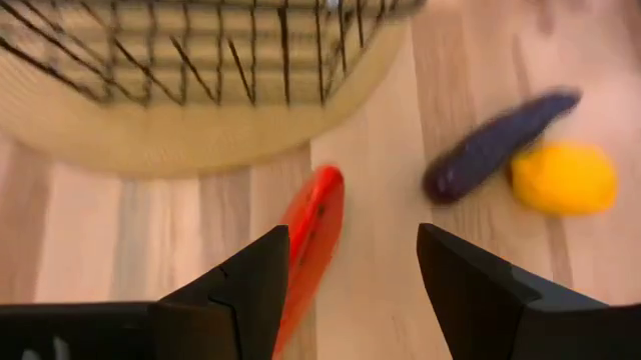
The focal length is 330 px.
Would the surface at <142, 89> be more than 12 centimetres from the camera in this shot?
Yes
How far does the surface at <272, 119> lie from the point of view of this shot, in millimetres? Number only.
242
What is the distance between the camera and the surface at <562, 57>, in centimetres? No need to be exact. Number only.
29
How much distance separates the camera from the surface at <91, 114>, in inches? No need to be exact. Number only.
9
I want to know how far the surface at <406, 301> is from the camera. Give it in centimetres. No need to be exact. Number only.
23
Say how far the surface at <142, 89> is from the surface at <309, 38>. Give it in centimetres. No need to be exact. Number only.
13
